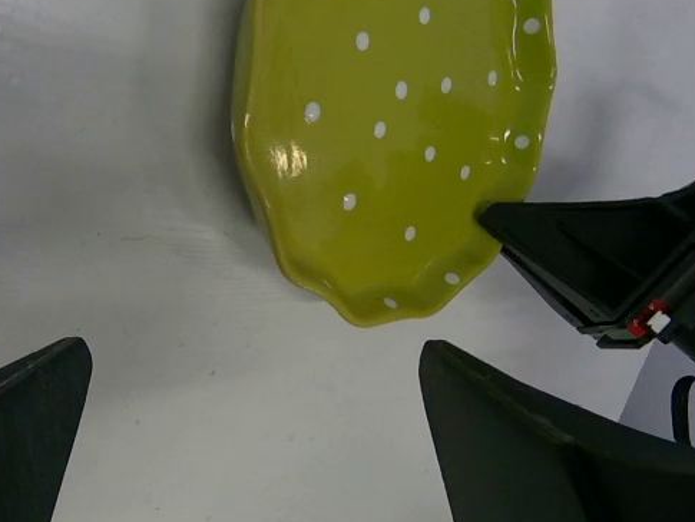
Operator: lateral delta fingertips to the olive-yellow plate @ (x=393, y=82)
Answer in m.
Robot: That's 0.055 m right.
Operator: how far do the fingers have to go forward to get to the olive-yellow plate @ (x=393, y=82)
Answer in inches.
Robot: Approx. 5.4 in.
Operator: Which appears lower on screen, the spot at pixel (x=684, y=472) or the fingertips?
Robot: In the picture, the spot at pixel (x=684, y=472) appears lower than the fingertips.
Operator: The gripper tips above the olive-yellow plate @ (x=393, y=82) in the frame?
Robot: No.
